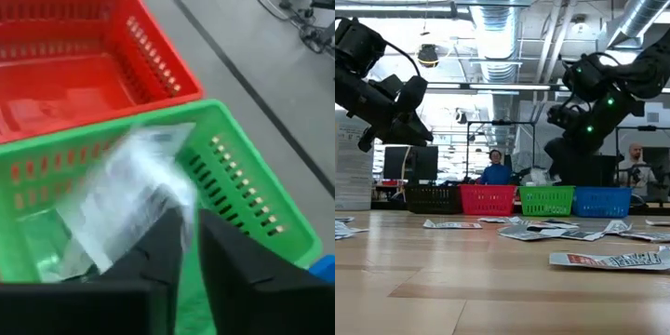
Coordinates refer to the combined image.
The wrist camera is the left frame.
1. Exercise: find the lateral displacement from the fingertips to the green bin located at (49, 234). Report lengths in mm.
left by 75 mm
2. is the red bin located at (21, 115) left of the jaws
yes
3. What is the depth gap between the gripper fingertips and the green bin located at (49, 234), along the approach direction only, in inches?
2.2 in
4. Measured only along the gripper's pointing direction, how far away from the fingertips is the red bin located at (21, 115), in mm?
110 mm
